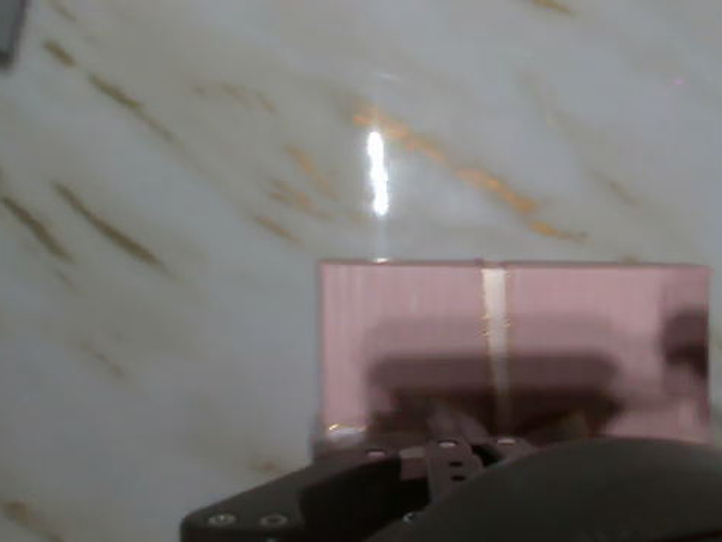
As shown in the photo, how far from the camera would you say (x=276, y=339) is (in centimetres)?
35.0

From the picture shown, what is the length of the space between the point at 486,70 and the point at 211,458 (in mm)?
242

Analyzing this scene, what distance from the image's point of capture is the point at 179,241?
0.350 meters

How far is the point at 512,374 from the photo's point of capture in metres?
0.255

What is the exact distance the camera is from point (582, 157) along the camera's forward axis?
33.8 cm

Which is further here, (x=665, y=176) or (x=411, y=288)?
(x=665, y=176)

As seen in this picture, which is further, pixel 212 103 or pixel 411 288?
pixel 212 103

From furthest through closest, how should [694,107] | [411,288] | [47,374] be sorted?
1. [47,374]
2. [694,107]
3. [411,288]

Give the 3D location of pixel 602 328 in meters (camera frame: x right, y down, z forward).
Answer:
(0.089, 0.021, 0.254)

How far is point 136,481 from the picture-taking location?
0.357 m

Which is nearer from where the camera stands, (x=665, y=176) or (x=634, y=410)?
(x=634, y=410)

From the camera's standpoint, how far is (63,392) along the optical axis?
1.172ft

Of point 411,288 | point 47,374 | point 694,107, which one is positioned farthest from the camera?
point 47,374

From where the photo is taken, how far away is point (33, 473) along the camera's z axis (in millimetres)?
360

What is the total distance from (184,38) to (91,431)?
210 mm

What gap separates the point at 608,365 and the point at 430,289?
0.232 ft

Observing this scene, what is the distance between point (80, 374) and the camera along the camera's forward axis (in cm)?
35.6

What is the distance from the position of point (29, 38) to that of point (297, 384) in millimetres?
226

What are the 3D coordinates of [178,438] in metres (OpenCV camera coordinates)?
(-0.096, 0.088, 0.354)

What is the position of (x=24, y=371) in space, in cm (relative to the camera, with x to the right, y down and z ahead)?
(-17.9, 5.3, 35.8)

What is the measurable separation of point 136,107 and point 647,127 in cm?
25.5

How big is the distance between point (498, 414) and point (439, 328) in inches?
1.54

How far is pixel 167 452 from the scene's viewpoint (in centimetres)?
35.5
